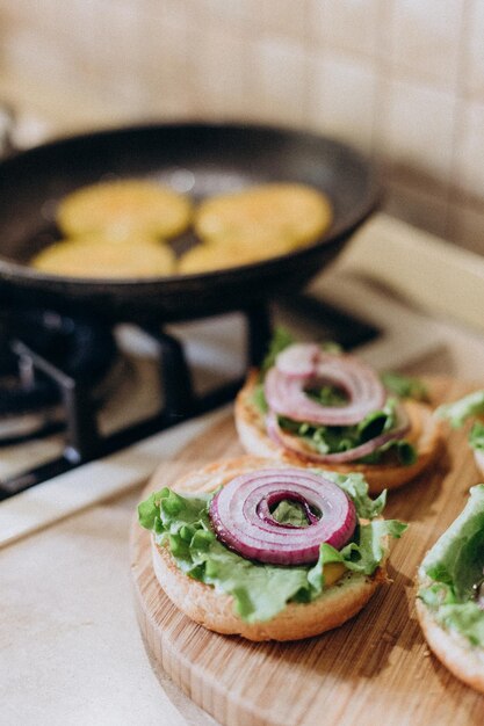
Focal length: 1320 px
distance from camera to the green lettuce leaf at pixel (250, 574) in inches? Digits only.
22.3
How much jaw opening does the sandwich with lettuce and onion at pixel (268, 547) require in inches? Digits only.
4.1
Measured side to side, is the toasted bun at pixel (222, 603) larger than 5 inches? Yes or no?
no
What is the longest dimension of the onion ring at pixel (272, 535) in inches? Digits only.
2.6
